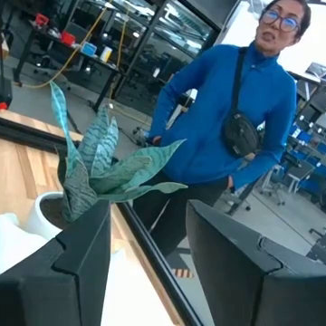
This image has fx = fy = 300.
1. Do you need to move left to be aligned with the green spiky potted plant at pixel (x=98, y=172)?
yes
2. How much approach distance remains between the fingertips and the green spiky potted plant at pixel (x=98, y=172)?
247 millimeters
